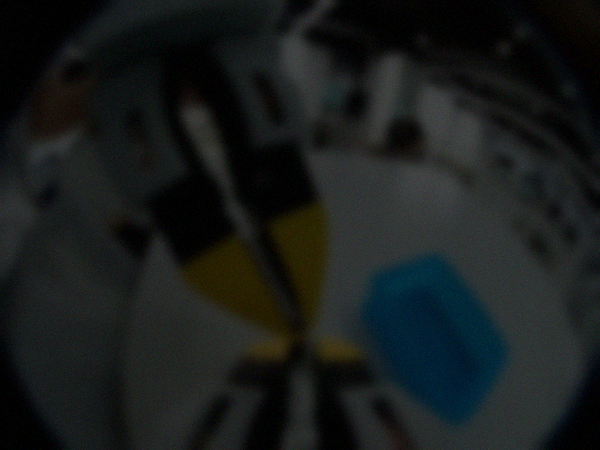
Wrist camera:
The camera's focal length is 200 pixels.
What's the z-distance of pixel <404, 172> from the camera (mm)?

around 637 mm

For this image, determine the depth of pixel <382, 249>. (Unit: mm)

around 289 mm

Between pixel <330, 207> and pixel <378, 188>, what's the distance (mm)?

around 189 mm

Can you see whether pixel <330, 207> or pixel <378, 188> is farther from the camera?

pixel <378, 188>

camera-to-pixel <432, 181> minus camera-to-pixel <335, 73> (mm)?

around -638 mm

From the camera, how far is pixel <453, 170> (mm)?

around 2338 mm

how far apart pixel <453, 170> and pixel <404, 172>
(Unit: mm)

around 2772 mm

